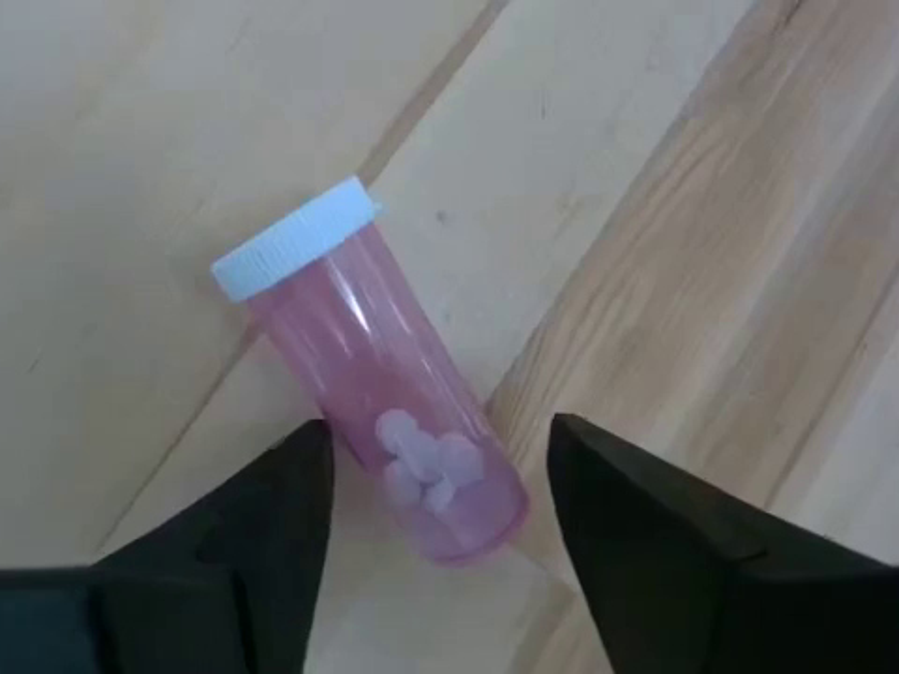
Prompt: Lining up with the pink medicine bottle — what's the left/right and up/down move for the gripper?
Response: Left 1.1 centimeters; up 1.3 centimeters.

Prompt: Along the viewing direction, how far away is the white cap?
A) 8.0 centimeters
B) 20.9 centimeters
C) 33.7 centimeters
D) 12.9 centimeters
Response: A) 8.0 centimeters

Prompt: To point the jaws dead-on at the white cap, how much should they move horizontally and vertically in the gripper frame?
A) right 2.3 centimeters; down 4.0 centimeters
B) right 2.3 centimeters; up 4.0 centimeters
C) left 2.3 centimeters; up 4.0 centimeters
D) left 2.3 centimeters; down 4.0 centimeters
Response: C) left 2.3 centimeters; up 4.0 centimeters

